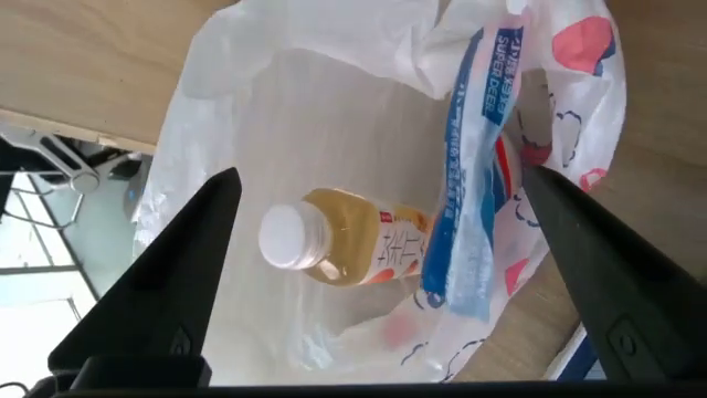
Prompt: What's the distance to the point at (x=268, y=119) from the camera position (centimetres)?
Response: 24.5

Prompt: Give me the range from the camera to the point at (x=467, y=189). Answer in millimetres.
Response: 181

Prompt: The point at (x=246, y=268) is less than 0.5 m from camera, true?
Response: yes

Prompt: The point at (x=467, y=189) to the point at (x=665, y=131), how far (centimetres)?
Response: 17.0

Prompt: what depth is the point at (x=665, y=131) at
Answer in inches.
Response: 9.5

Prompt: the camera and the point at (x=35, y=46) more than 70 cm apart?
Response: no

